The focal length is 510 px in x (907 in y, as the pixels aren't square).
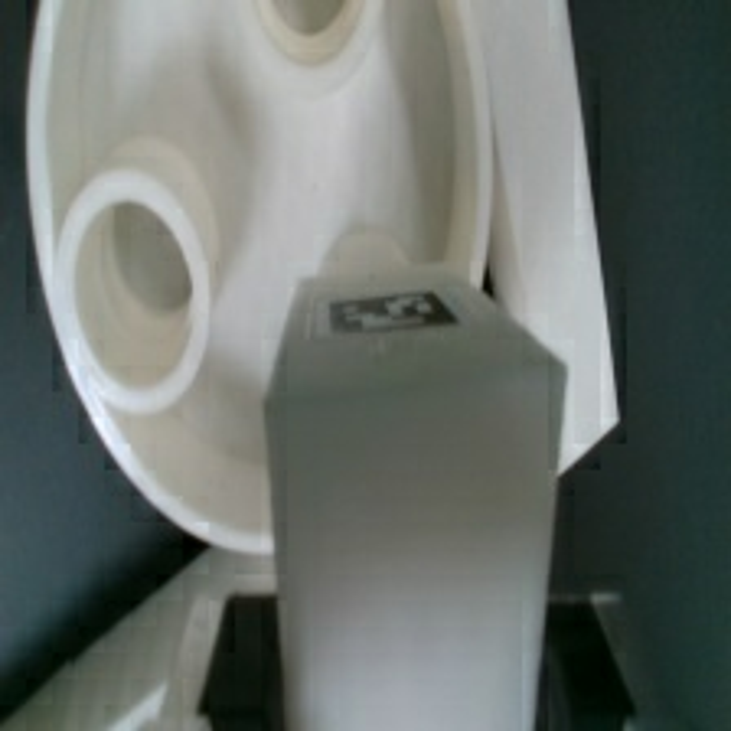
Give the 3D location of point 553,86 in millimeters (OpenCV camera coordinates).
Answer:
(42, -36, 120)

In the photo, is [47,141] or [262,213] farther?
[262,213]

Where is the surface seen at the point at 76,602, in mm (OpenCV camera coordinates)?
(-92, 43, 161)

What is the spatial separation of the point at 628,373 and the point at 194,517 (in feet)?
0.461

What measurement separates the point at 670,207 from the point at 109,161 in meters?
0.162

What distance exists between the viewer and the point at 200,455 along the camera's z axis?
14.4 cm

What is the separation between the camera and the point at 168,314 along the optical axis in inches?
5.57

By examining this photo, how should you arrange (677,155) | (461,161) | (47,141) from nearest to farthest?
(47,141), (461,161), (677,155)

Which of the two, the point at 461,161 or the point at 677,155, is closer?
the point at 461,161

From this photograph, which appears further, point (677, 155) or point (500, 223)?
point (677, 155)

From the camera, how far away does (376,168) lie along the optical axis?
0.142m

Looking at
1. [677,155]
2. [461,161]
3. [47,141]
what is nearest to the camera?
[47,141]

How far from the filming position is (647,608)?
7.84 inches

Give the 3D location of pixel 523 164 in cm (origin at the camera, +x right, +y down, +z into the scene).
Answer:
(3.7, -2.6, 12.4)

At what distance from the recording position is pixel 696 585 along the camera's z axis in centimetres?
20.1

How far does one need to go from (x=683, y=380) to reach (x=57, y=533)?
0.206m

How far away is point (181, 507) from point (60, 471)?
49mm

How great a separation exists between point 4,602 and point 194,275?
96 mm

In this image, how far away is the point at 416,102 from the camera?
0.455ft

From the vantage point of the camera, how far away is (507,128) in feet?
0.398

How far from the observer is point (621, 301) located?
0.169 m

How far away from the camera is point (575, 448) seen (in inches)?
5.64
